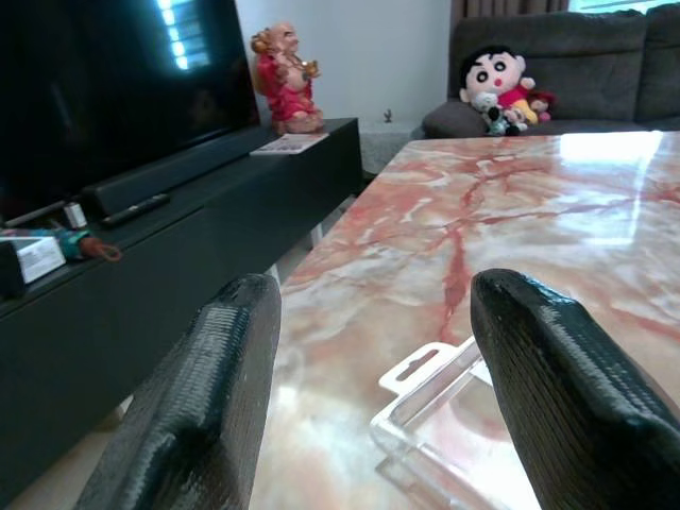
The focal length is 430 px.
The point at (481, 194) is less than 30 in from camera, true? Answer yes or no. yes
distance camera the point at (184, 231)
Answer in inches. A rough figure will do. ~39 in
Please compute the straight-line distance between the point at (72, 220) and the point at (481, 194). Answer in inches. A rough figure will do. ~35 in
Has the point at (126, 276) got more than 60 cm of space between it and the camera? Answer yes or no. yes
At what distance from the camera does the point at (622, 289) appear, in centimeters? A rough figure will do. ~31 cm
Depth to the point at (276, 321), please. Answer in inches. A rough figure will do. ~4 in
